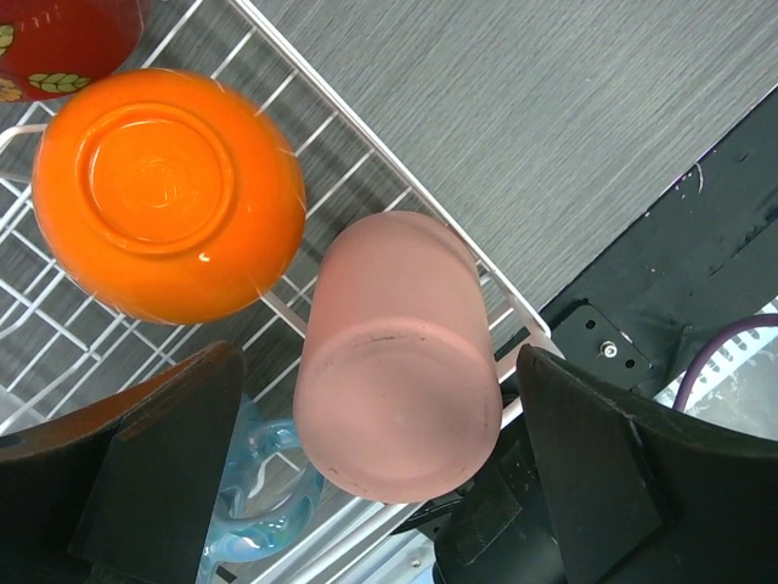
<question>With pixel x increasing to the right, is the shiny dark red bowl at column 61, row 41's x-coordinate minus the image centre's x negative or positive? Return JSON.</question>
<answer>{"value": "negative"}</answer>
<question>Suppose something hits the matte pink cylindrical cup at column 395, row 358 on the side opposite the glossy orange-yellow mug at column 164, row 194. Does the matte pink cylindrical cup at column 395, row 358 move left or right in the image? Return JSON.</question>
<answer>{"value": "left"}</answer>
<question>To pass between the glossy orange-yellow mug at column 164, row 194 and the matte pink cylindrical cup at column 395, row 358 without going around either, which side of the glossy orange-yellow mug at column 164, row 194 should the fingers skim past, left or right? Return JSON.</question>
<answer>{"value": "right"}</answer>
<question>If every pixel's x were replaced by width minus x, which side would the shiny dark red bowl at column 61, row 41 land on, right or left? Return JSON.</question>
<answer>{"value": "right"}</answer>
